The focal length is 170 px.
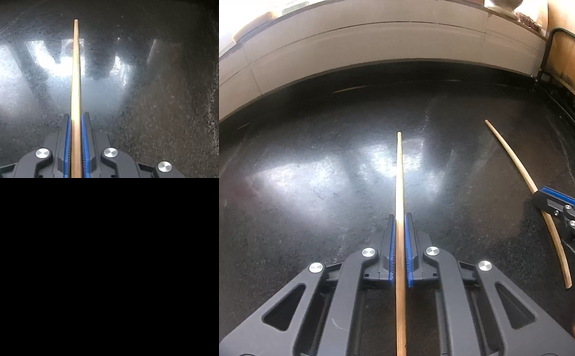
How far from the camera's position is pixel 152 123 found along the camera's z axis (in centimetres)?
13.6

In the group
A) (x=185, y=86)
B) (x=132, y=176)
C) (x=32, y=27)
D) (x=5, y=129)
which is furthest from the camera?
(x=32, y=27)

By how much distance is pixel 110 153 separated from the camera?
0.267ft

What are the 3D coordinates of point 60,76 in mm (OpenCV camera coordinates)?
(-44, -11, 152)

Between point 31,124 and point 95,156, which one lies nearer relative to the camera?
point 95,156

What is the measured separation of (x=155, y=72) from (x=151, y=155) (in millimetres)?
78

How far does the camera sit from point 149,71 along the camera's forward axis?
16.2 centimetres

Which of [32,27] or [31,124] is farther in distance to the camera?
[32,27]

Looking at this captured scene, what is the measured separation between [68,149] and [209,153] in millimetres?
119

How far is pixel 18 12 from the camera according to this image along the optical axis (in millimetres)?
201

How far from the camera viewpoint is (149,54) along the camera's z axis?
17.4 cm

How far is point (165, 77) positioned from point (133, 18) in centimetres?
9.1

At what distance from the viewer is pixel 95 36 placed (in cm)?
18.1

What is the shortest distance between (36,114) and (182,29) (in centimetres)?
19.8

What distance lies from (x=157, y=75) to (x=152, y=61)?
17mm

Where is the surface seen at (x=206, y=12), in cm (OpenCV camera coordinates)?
(17.0, -12.2, 23.8)

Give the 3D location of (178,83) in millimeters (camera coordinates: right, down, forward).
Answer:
(67, -5, 159)

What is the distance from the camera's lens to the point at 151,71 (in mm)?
162

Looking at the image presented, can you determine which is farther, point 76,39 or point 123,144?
point 76,39

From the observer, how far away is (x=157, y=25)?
201mm

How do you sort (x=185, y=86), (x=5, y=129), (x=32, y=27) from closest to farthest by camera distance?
(x=5, y=129), (x=185, y=86), (x=32, y=27)

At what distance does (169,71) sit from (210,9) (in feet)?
0.622

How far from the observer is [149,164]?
4.70 inches
